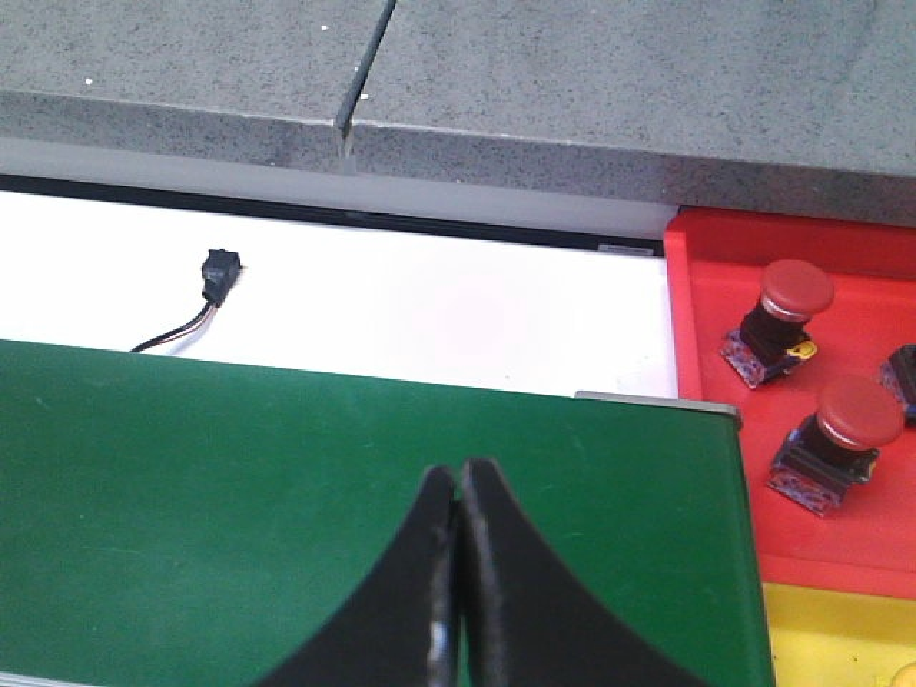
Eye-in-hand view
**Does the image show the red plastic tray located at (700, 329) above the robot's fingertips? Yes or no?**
Yes

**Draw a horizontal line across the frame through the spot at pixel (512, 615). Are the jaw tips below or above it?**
Above

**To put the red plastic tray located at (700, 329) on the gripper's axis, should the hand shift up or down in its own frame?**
Down

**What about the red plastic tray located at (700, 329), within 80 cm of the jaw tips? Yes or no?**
Yes

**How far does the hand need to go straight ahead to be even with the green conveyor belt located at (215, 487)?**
16.6 cm

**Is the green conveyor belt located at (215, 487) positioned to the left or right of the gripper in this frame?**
Left

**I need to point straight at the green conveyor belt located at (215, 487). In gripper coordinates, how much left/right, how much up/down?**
Left 10.8 cm; down 10.3 cm

